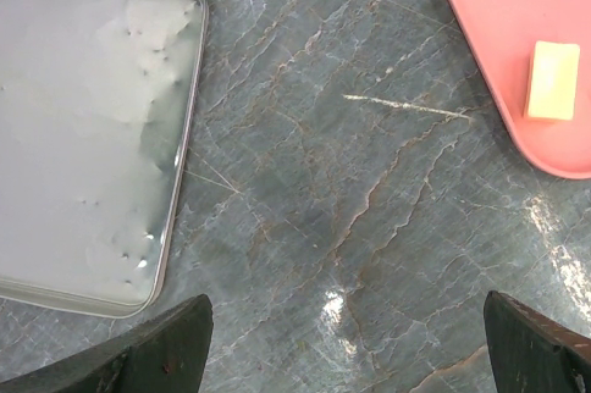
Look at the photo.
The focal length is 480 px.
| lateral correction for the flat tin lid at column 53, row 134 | left |
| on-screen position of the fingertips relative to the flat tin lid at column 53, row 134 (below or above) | below |
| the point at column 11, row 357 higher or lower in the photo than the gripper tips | lower |
